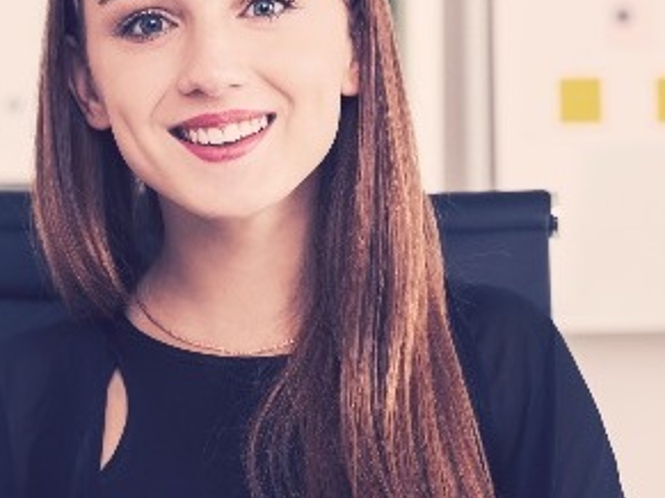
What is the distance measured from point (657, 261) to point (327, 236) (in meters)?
1.79

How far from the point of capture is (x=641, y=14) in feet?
10.0

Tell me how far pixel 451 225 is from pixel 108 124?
32cm

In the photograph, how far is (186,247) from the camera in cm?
137

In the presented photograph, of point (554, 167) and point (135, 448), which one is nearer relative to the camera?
point (135, 448)

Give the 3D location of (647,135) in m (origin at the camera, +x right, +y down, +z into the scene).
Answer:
(0.47, -0.17, 3.07)

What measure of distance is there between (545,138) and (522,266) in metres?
1.47

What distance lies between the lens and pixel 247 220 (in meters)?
1.36

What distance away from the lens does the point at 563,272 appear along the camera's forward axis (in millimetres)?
3053

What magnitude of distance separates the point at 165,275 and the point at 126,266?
37 mm

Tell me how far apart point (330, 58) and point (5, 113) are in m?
1.46

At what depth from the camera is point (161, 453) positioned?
52.0 inches

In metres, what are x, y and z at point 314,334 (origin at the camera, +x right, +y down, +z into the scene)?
(-0.01, 0.06, 1.34)

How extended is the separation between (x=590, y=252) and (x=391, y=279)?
1.76 m

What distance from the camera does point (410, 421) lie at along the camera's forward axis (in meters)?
1.32

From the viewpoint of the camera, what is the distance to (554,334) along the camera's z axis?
1.42m

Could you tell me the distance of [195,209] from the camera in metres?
1.28

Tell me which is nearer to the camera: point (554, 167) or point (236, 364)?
point (236, 364)

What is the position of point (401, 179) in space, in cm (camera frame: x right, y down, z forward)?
(5, -5, 136)

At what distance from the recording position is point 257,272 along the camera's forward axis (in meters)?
1.37
